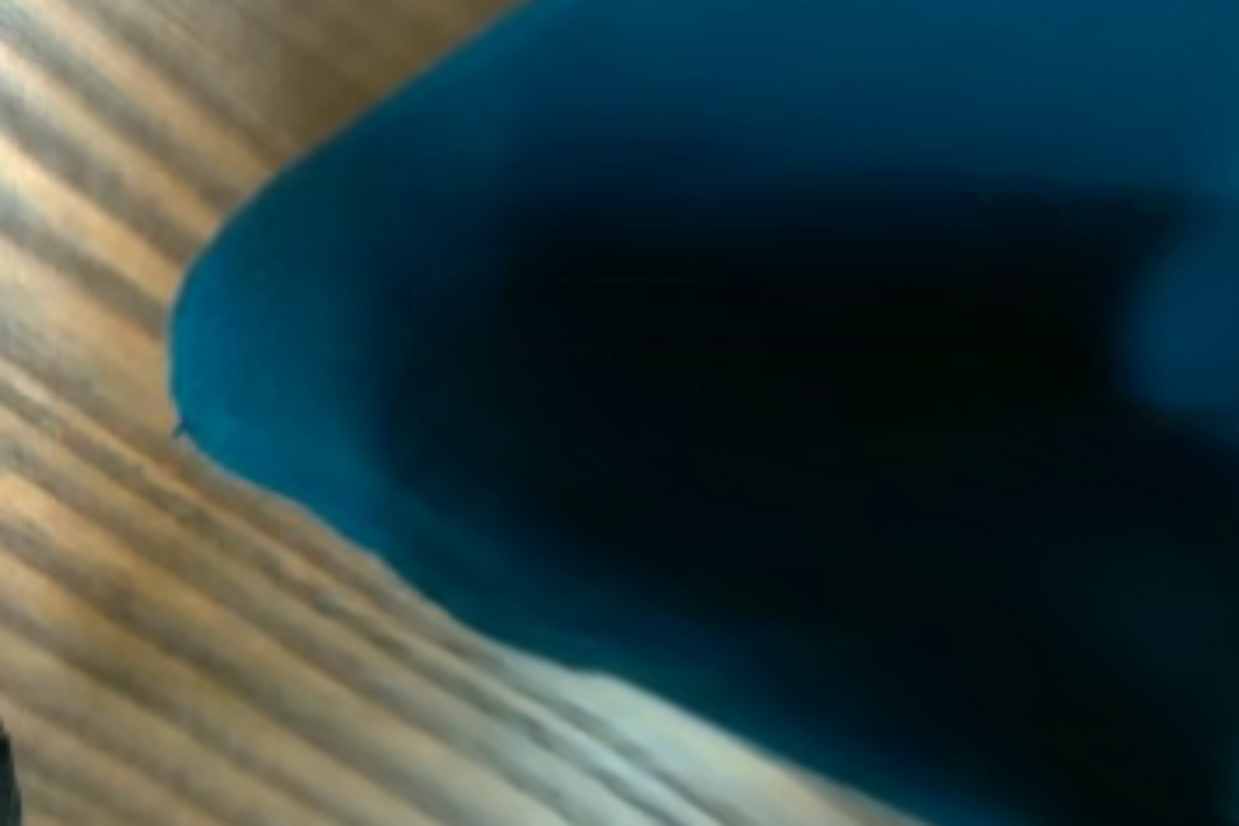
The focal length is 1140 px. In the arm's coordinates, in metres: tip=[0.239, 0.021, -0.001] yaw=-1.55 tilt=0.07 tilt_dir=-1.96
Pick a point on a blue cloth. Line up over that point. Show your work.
Blue cloth: at (929, 334)
Going straight down, the gripper lands at: (485, 651)
Offset right in the picture ≈ 0.037 m
Offset up in the picture ≈ 0.033 m
Picture right, in the arm's axes = (cos(yaw), sin(yaw)) = (cos(-1.55), sin(-1.55)) = (0.021, -1.000)
Picture up, in the arm's axes = (-sin(yaw), cos(yaw)) = (1.000, 0.021)
Move = offset right × picture right + offset up × picture up = 0.037 × (0.021, -1.000) + 0.033 × (1.000, 0.021) = (0.034, -0.036) m
Target = tip + move = (0.239, 0.021) + (0.034, -0.036) = (0.273, -0.015) m
Distance to move = √(0.034² + (-0.036)²) = 0.050 m
Lined up already (within 0.02 m)? 0.050 ≥ 0.02, so no
